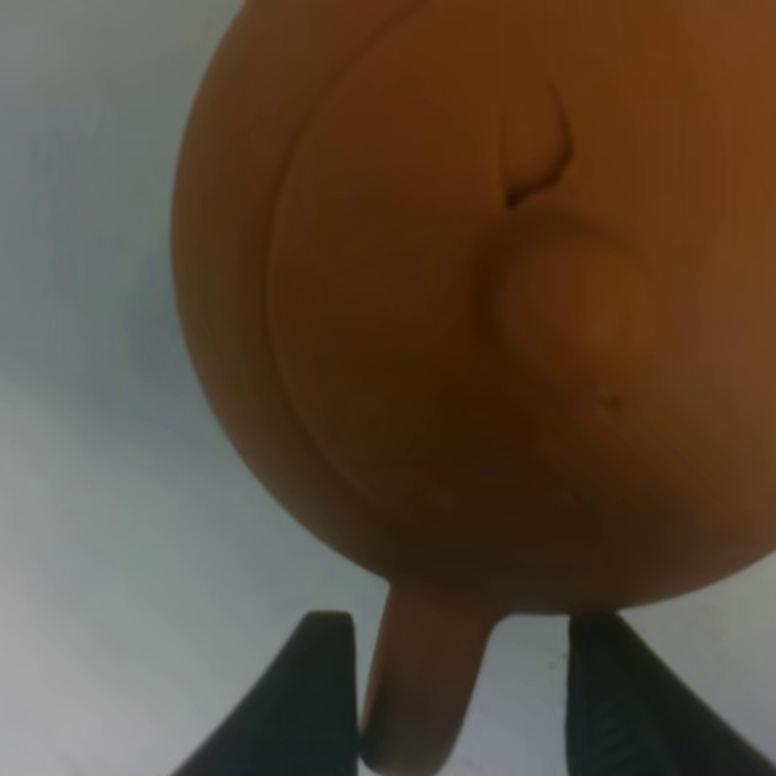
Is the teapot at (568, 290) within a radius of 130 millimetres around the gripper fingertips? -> Yes
